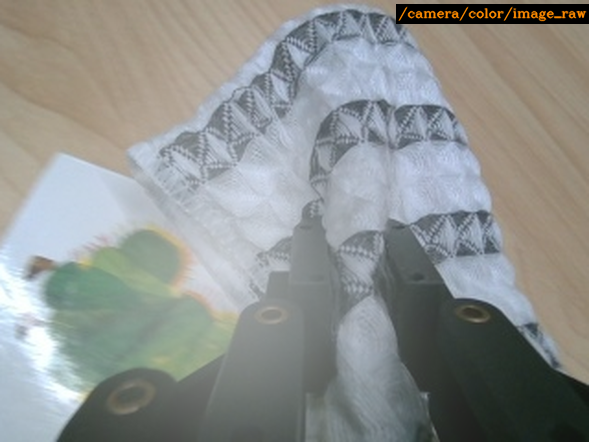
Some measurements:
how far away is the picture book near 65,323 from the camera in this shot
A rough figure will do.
roughly 12 centimeters

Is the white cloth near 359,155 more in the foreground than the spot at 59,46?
yes

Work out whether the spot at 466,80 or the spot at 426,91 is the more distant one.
the spot at 466,80

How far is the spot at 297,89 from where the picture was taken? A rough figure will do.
roughly 13 centimeters

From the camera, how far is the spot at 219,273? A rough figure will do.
roughly 11 centimeters

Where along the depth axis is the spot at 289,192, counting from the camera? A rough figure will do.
roughly 12 centimeters

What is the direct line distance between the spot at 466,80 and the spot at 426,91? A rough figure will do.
roughly 5 centimeters

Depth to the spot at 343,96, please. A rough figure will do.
roughly 12 centimeters

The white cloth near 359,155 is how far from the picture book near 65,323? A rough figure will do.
roughly 9 centimeters

